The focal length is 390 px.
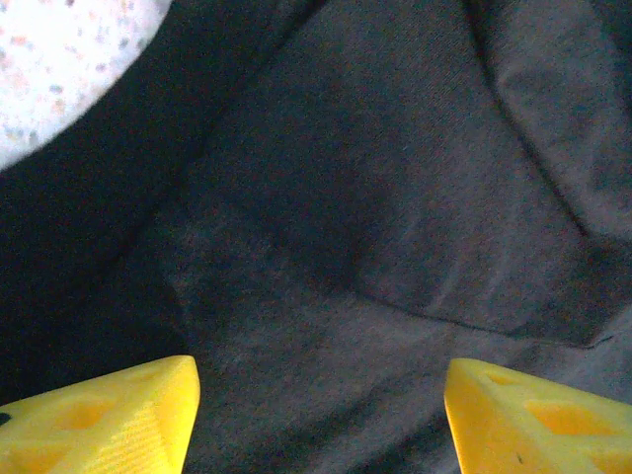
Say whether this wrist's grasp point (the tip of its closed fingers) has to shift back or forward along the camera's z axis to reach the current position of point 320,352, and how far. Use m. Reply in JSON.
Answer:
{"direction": "forward", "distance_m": 0.028}

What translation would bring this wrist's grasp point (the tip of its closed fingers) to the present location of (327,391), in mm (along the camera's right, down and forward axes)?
(2, 16, 31)

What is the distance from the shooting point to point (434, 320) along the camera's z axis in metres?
0.143

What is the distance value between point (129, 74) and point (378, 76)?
72mm

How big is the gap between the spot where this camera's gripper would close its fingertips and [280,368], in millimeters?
25

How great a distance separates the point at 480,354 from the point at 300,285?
0.297 feet

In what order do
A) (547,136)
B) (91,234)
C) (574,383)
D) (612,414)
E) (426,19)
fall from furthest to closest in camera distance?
(574,383) > (547,136) > (426,19) > (91,234) > (612,414)

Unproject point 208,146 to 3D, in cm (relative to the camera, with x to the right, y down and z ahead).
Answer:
(-2.7, -2.3, 9.8)

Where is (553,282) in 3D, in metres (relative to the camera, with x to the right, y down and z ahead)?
(0.111, 0.022, 0.179)

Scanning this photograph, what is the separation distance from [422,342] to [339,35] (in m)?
0.107

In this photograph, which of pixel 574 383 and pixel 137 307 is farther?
pixel 574 383

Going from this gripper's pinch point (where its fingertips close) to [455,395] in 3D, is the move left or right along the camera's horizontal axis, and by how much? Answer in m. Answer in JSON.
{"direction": "right", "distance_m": 0.031}

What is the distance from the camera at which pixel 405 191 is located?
5.12 inches

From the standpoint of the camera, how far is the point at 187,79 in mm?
94

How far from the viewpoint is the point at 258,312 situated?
4.27 inches

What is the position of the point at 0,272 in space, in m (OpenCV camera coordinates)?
(-0.066, 0.007, 0.080)

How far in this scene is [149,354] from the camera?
0.096 metres

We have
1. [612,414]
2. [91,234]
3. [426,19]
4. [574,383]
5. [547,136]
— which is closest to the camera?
[612,414]

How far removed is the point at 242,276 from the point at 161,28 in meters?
0.064

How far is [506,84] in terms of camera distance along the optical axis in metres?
0.145

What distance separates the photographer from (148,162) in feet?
0.300

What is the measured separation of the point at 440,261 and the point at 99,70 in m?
0.119

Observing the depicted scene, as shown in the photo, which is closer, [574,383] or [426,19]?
[426,19]

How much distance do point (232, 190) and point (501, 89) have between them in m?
0.111

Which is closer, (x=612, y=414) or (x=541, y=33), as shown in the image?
(x=612, y=414)

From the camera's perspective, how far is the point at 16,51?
77 mm

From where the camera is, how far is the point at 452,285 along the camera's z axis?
14.6 centimetres
